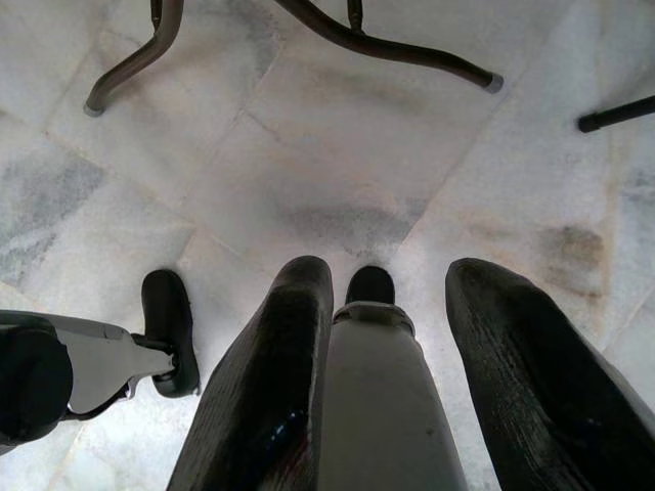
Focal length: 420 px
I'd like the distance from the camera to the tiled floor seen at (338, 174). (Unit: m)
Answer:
0.63 meters
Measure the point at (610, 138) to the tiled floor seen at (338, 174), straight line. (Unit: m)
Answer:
0.41 meters
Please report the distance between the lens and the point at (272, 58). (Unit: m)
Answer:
0.64 meters
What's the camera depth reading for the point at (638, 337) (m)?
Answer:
0.61 meters
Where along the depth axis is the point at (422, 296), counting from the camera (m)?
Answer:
0.62 meters
